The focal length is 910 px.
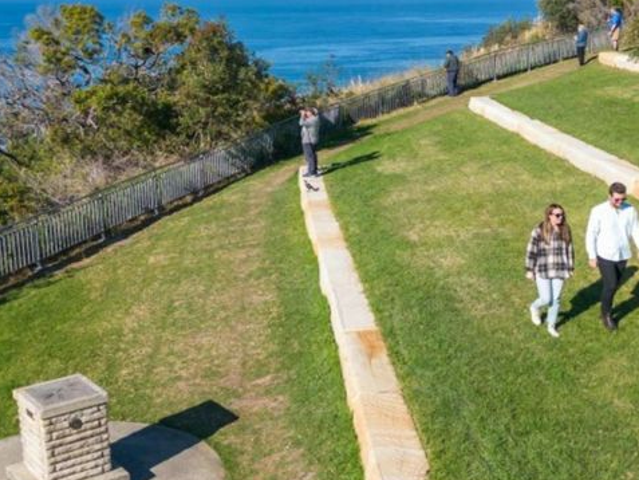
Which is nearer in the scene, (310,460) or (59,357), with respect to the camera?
(310,460)

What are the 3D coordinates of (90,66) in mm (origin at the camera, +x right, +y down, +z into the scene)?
(-7532, -5704, 29601)

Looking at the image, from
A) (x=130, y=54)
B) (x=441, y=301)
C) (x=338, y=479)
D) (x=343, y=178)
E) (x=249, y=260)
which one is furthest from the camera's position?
(x=130, y=54)

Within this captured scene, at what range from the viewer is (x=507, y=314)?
1125 centimetres

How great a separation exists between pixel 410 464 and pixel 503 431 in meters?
1.05

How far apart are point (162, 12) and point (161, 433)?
21.4 m

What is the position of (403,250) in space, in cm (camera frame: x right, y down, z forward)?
(130, 15, 1405)

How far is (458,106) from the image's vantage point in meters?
27.8

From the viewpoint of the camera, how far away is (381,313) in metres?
11.7

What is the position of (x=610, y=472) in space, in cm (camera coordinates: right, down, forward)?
(249, 199, 790)

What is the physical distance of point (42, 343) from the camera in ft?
44.9

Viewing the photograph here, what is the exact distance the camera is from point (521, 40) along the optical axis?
1645 inches

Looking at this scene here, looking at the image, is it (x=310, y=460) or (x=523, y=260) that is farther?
(x=523, y=260)

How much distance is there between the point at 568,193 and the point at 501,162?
2666 millimetres

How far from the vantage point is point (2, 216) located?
20336 millimetres

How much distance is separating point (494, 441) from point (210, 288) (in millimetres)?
7362

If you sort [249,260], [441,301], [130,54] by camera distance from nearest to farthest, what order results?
[441,301]
[249,260]
[130,54]

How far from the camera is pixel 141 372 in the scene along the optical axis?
12156mm

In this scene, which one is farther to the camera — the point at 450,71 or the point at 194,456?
the point at 450,71

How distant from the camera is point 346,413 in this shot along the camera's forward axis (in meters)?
9.97

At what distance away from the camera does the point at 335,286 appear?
12.7 m

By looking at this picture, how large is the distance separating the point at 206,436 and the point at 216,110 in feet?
58.3

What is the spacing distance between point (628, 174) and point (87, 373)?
9188 mm
